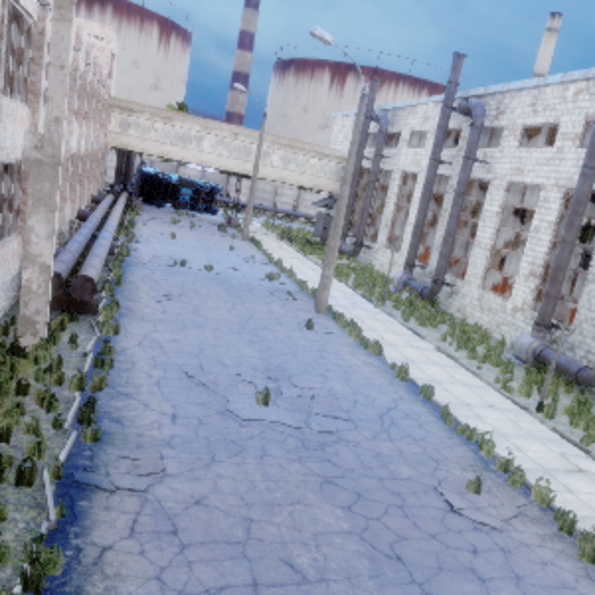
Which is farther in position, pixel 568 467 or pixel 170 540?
pixel 568 467

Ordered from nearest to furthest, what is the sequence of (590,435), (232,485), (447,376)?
(232,485) < (590,435) < (447,376)

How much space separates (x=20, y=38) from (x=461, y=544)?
15835 millimetres

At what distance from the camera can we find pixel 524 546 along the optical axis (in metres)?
10.1

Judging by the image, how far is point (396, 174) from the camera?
43.5 m

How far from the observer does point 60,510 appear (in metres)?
8.62

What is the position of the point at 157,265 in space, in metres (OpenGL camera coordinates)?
(-6.35, 1.25, -29.67)

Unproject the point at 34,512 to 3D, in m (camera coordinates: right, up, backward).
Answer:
(-3.61, -3.02, -8.65)

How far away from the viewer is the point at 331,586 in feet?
26.7

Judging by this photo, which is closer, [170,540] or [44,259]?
[170,540]

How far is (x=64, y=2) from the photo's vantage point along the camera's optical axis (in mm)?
13823

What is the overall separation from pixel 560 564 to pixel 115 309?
48.3 ft

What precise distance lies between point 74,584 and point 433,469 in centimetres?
760

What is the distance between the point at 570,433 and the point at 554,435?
746 mm

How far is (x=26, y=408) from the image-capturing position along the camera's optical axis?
12.0 meters

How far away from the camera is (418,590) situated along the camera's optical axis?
8358 mm

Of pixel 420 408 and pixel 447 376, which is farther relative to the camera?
pixel 447 376

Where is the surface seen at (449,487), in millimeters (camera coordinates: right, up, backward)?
(2964, -3719, -11788)

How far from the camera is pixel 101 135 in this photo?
1763 inches

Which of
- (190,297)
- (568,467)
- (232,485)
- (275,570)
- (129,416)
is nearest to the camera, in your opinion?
(275,570)

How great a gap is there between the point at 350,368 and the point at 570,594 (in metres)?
10.5

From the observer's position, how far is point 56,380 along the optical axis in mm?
13308

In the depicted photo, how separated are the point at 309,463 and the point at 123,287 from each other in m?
14.1
